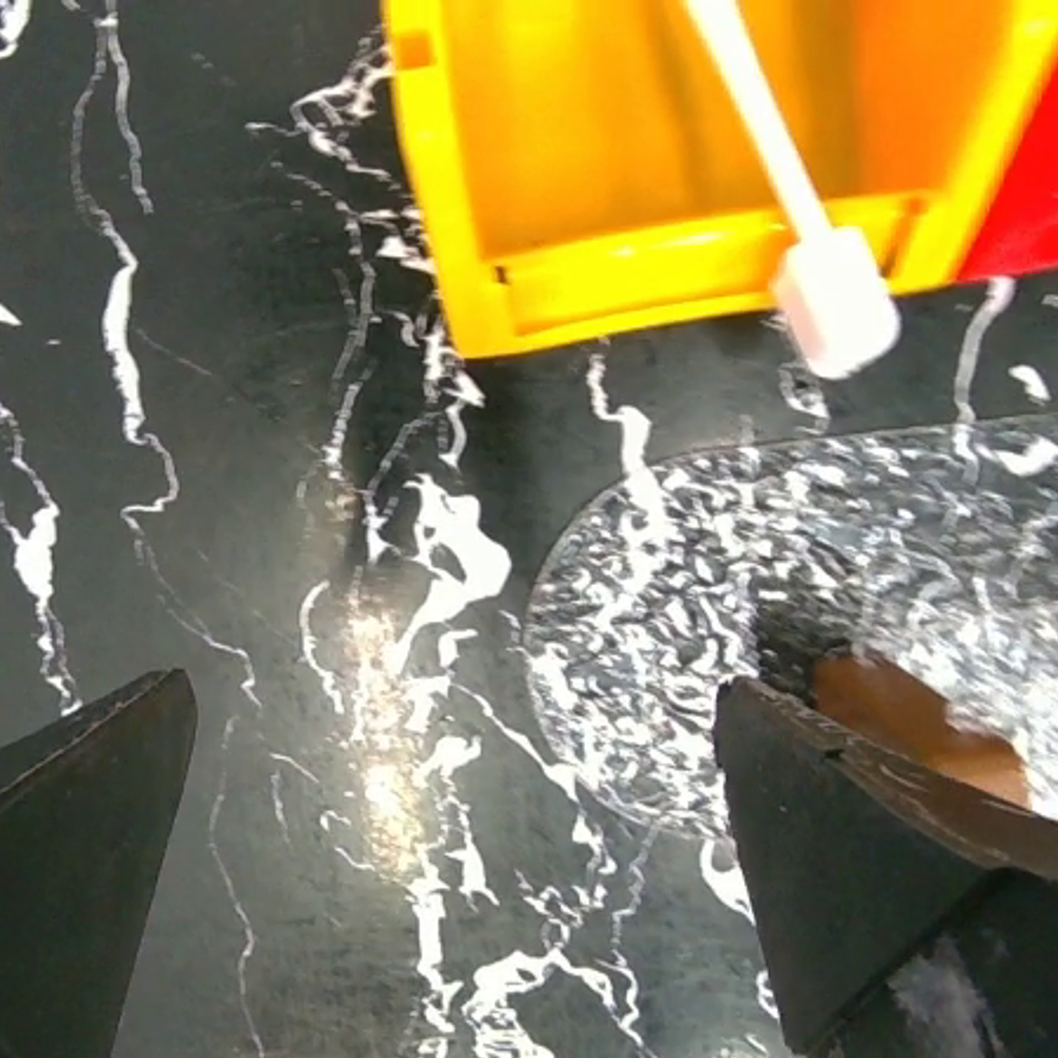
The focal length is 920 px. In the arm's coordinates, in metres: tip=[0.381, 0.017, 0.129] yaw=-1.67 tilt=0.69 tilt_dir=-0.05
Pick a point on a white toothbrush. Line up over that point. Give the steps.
White toothbrush: at (830, 293)
Going straight down, the gripper lands at: (470, 566)
Gap right in the image ≈ 0.077 m
Gap up in the image ≈ 0.070 m
Image right, in the arm's axes = (cos(yaw), sin(yaw)) = (cos(-1.67), sin(-1.67)) = (-0.099, -0.995)
Image up, in the arm's axes = (-sin(yaw), cos(yaw)) = (0.995, -0.099)
Move = gap right * image right + gap up * image up = 0.077 * (-0.099, -0.995) + 0.070 * (0.995, -0.099) = (0.062, -0.084) m
New position = tip + move = (0.381, 0.017) + (0.062, -0.084) = (0.443, -0.067) m
Length of the move = sqrt(0.062^2 + (-0.084)^2) = 0.104 m
Already lined up (within 0.02 m)? 0.104 >= 0.02, so no
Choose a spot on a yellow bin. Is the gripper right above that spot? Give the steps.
Yellow bin: at (594, 199)
Going straight down, the gripper lands at: (470, 566)
Gap right in the image ≈ 0.032 m
Gap up in the image ≈ 0.100 m
Image right, in the arm's axes = (cos(yaw), sin(yaw)) = (cos(-1.67), sin(-1.67)) = (-0.099, -0.995)
Image up, in the arm's axes = (-sin(yaw), cos(yaw)) = (0.995, -0.099)
Move = gap right * image right + gap up * image up = 0.032 * (-0.099, -0.995) + 0.100 * (0.995, -0.099) = (0.096, -0.042) m
New position = tip + move = (0.381, 0.017) + (0.096, -0.042) = (0.477, -0.025) m
Length of the move = sqrt(0.096^2 + (-0.042)^2) = 0.105 m
Lined up (within 0.02 m)? 0.105 >= 0.02, so no
